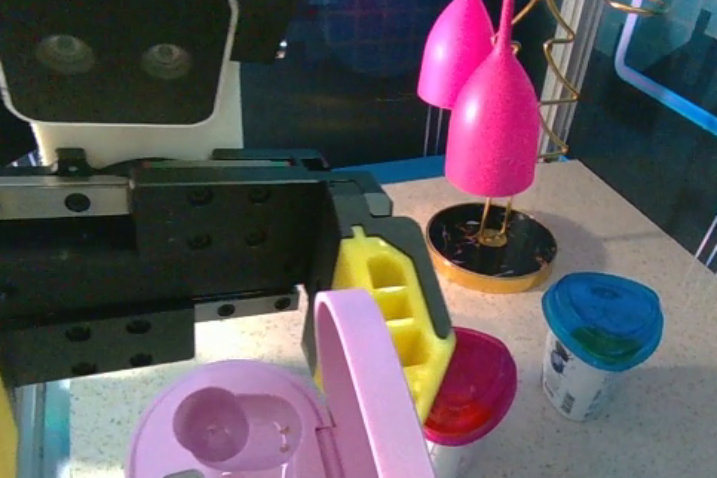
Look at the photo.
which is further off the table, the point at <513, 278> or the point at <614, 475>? The point at <513, 278>.
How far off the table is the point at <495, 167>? 17 centimetres.
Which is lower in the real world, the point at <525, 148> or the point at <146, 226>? The point at <525, 148>.
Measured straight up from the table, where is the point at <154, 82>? 35 centimetres.
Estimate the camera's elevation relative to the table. 40 centimetres.
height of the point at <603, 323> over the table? 10 centimetres.
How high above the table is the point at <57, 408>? 0 centimetres.
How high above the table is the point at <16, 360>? 28 centimetres.
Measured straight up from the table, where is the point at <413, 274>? 30 centimetres.
